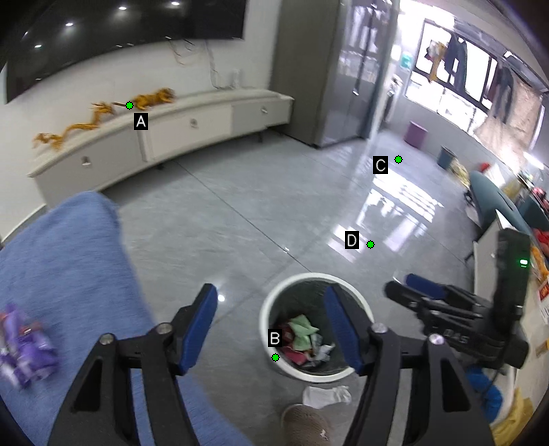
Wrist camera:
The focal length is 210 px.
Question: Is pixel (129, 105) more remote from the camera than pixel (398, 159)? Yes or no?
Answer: no

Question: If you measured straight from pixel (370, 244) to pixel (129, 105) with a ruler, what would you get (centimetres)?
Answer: roughly 152.1 centimeters

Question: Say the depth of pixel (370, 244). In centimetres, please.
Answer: roughly 94.4 centimeters

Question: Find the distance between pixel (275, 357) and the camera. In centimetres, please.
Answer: roughly 32.9 centimeters

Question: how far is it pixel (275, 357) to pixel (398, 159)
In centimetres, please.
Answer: roughly 231.8 centimeters

